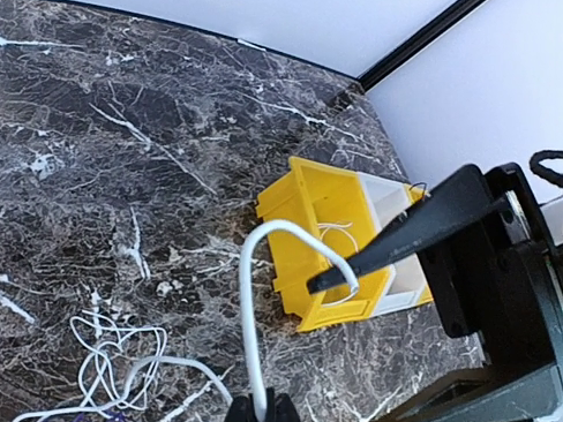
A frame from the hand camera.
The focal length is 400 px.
From where this photo was taken, how far away is the spot at (27, 69)? Answer in a sentence. -> The spot at (27, 69) sits 331 mm from the camera.
Which one is more distant from the lens: the spot at (152, 136) or the spot at (67, 233)? Answer in a sentence. -> For the spot at (152, 136) versus the spot at (67, 233), the deeper object is the spot at (152, 136).
farther from camera: the spot at (50, 91) or the spot at (519, 407)? Answer in a sentence. -> Comparing the spot at (50, 91) with the spot at (519, 407), the object at greater depth is the spot at (50, 91).
What distance is the spot at (308, 268) from the camera at? Answer in a sentence. -> Looking through the camera, the spot at (308, 268) is about 400 mm away.
how far away is the spot at (302, 370) from the camera in this shot
Answer in a sentence. -> From where the picture was taken, the spot at (302, 370) is about 406 mm away.
